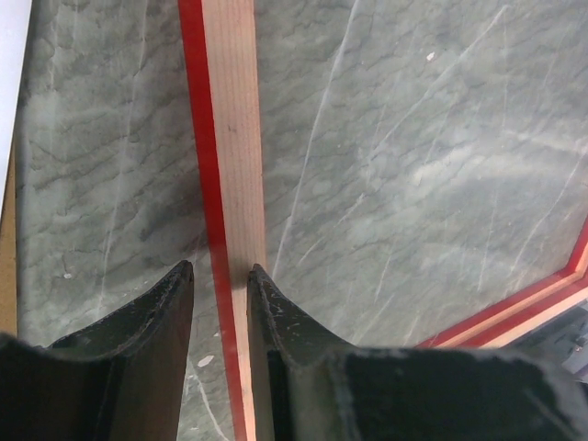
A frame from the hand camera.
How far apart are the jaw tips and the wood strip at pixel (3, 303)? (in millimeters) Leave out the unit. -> 75
